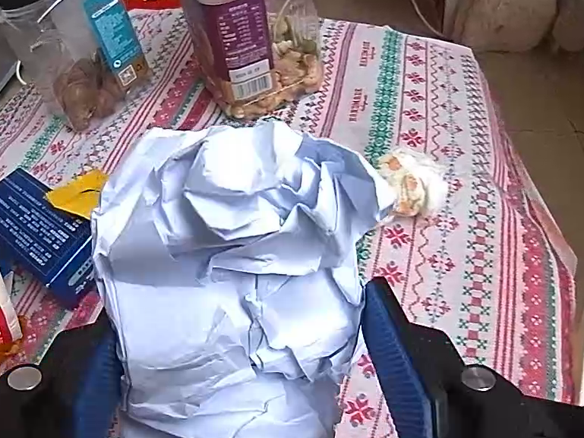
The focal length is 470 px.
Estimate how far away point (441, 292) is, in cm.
26.0
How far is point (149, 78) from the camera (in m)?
0.441
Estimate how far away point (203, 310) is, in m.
0.097
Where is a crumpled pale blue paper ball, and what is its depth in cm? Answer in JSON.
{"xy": [240, 284], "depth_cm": 9.8}
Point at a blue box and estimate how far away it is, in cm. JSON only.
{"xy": [34, 230], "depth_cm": 28.6}
